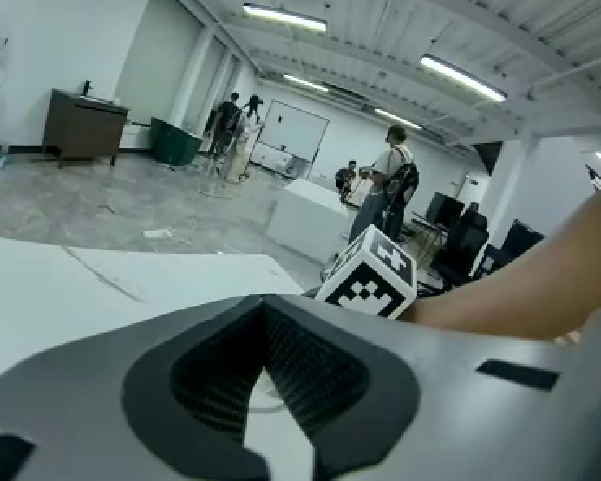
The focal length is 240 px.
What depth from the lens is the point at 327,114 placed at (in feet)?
14.343

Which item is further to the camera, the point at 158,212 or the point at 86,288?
the point at 158,212

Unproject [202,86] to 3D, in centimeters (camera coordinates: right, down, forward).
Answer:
(-187.8, -294.6, 385.8)

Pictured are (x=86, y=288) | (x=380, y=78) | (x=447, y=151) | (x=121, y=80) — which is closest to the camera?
(x=86, y=288)

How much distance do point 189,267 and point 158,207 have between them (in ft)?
6.997

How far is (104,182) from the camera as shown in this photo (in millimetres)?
2023

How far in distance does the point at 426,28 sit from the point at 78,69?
13.800 feet

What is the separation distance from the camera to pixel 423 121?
441.8 cm

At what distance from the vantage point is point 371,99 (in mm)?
4330

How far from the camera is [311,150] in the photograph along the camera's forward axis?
14.361 ft

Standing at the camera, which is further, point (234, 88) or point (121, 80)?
point (234, 88)

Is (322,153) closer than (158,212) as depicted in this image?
No

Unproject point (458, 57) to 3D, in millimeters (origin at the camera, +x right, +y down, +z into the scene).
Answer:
(2248, -2252, 2466)

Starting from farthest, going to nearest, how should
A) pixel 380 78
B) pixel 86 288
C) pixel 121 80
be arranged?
pixel 380 78 > pixel 121 80 > pixel 86 288

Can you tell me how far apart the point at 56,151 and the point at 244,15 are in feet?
12.144

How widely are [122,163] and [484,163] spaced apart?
6.888 meters

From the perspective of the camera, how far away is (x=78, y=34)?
1337 millimetres

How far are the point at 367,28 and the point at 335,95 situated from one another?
1.680 meters

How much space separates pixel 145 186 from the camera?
2449 millimetres

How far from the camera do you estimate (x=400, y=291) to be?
0.674 feet

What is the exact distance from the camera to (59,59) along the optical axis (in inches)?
51.86

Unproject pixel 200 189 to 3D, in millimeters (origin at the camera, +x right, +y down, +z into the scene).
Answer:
(-1400, -686, 3196)

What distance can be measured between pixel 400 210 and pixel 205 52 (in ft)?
14.008
